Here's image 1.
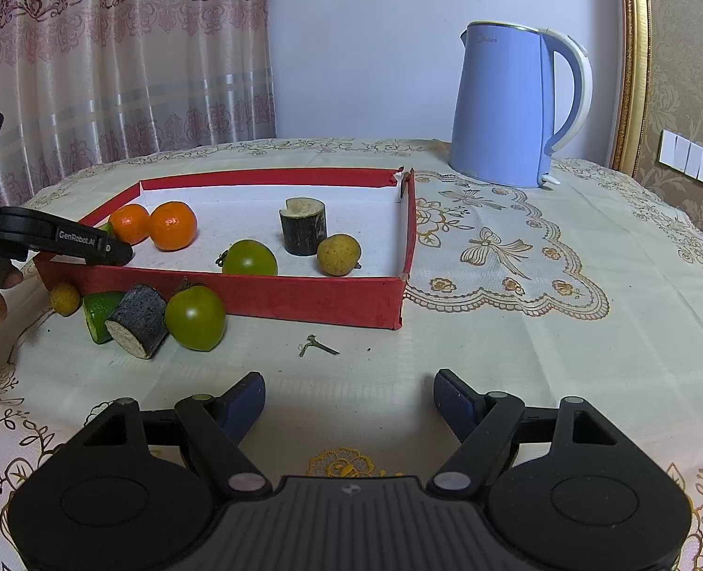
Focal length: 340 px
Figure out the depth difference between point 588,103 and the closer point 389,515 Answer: 277 mm
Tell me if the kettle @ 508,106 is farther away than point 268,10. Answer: nope
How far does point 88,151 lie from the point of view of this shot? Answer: 762 mm
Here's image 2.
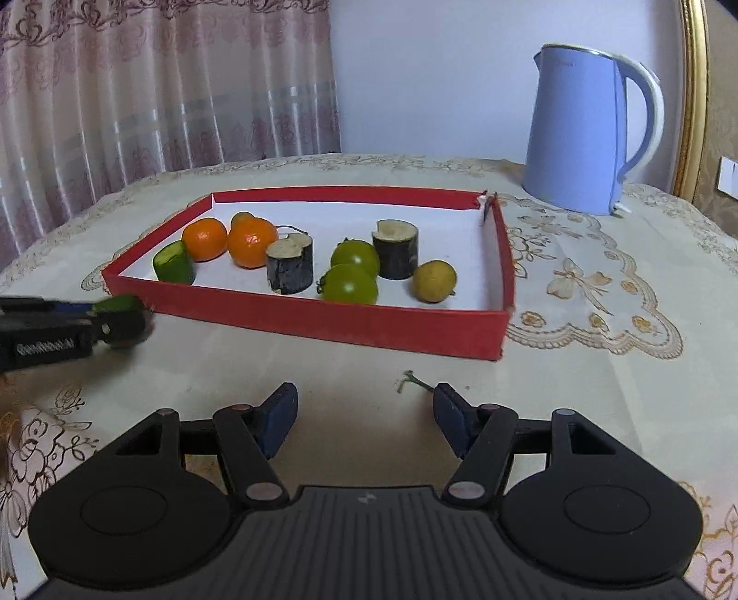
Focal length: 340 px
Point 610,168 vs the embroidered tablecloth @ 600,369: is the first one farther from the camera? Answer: yep
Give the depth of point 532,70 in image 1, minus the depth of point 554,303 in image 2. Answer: 119 mm
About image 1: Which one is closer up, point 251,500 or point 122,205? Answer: point 251,500
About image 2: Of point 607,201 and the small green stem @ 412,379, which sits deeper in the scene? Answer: point 607,201
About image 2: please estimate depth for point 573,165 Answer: 367 mm
